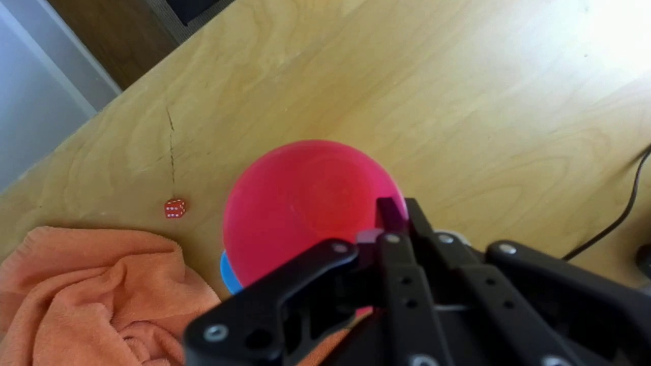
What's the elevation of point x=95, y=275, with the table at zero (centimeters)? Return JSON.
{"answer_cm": 2.3}
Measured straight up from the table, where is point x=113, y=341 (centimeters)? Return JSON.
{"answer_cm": 7.7}
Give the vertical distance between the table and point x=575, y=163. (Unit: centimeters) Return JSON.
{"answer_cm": 0.0}
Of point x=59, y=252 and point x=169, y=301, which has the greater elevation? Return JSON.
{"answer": "point x=169, y=301"}
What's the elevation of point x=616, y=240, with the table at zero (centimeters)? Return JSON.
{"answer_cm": 0.0}
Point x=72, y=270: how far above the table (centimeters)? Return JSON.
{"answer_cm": 1.7}
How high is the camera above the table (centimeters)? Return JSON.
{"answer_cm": 35.8}
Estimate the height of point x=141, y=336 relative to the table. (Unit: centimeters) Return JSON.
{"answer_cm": 4.2}
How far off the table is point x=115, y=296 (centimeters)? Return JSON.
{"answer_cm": 3.4}
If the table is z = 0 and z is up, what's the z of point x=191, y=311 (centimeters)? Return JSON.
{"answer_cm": 3.7}
